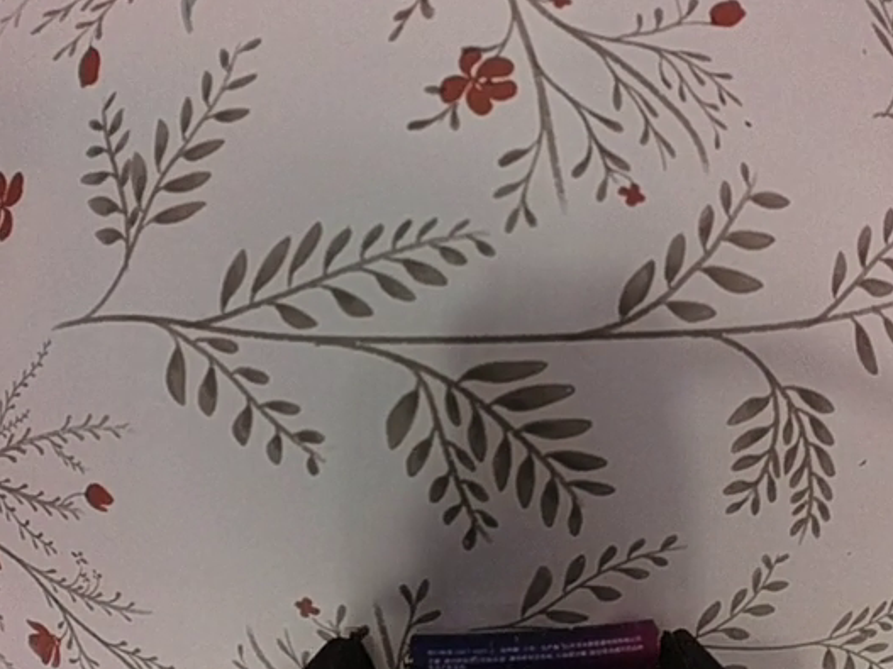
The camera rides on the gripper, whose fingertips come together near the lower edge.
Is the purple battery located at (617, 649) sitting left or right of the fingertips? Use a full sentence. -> To grasp the purple battery located at (617, 649), the jaws have to slide right.
